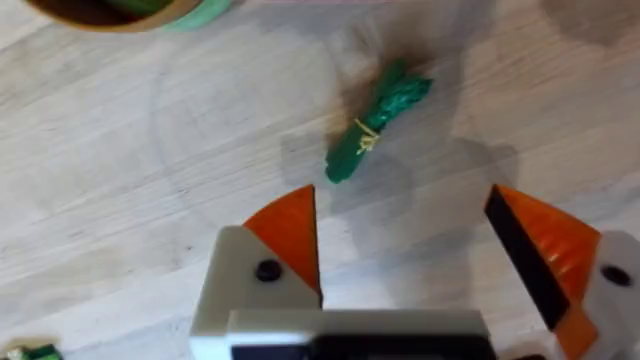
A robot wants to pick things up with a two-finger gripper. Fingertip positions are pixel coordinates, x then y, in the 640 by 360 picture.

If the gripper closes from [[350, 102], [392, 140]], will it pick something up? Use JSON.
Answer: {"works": true}

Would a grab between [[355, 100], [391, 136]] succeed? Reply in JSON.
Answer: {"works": true}

